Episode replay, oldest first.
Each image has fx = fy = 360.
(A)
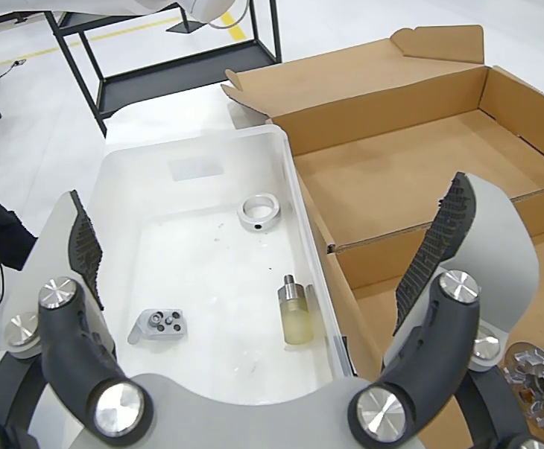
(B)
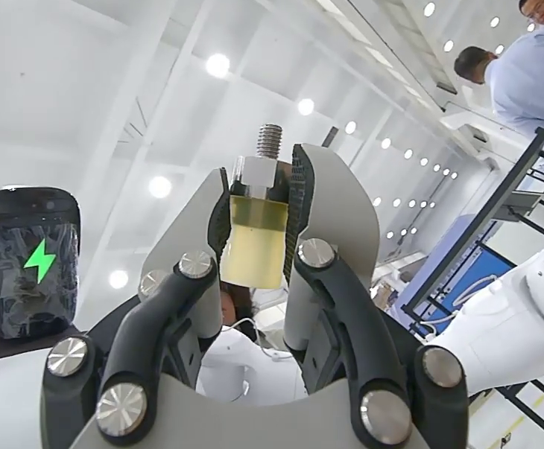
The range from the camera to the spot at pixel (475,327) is 1.6 ft.
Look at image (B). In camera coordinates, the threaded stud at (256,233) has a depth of 0.4 ft.
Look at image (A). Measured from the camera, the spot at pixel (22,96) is 8.2 ft away.
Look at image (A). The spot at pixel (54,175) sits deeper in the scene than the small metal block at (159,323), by 4.8 ft.
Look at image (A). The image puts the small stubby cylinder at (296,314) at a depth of 1.0 ft.
